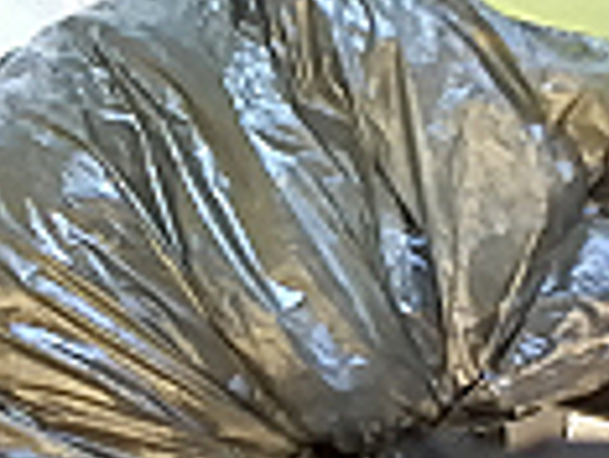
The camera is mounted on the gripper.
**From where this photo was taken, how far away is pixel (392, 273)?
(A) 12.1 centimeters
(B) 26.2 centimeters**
A

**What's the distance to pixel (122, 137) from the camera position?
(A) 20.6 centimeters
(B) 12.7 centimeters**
B

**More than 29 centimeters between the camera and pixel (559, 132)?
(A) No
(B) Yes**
A

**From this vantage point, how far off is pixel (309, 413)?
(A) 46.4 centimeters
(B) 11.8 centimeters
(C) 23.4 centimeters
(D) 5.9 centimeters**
B

